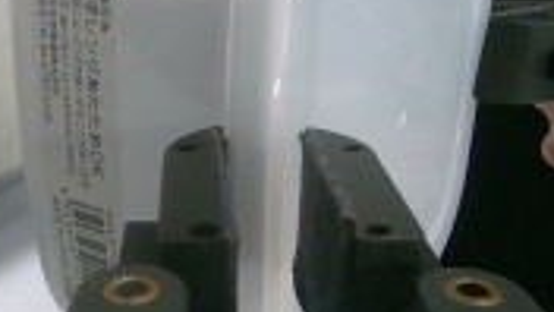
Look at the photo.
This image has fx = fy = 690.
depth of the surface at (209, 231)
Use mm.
85 millimetres.

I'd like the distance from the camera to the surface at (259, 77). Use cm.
11.6 centimetres.

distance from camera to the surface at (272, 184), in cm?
12.2 centimetres.

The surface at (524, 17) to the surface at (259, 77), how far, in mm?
125 millimetres.

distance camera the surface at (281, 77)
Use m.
0.117 metres.

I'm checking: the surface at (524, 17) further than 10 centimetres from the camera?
Yes.

